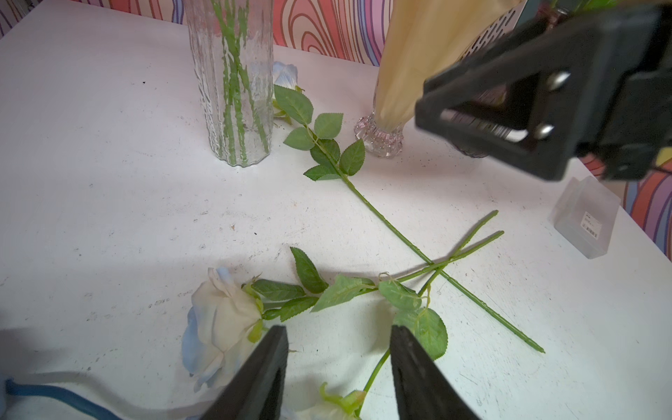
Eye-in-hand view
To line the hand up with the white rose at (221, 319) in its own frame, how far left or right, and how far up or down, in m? 0.080 metres left, 0.051 metres down
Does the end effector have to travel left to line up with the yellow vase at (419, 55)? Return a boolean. false
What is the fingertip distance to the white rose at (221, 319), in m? 0.107 metres
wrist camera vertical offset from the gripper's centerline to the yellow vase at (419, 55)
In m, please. 0.112 metres up
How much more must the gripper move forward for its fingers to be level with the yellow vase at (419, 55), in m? 0.251 metres
